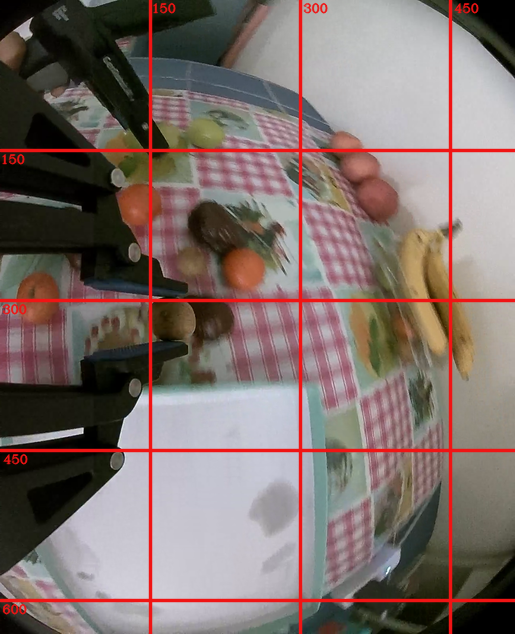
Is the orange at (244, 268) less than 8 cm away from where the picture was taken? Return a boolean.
False
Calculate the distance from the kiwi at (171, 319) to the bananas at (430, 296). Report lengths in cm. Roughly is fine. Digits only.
33
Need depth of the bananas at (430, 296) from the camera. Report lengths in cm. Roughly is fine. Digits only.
26
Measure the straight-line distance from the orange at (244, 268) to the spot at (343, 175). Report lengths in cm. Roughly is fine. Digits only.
36
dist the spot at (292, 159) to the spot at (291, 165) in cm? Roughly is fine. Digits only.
2
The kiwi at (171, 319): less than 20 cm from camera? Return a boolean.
True
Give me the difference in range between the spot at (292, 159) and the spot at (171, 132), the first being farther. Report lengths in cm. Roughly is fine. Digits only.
9
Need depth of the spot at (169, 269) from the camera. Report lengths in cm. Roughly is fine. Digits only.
19
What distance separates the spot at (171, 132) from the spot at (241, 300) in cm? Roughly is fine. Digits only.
23
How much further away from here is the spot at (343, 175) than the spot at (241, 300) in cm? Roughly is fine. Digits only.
17
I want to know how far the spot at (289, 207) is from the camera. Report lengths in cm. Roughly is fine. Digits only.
27
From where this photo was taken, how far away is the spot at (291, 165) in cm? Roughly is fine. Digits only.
31
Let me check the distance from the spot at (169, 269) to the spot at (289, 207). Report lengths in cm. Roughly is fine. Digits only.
17
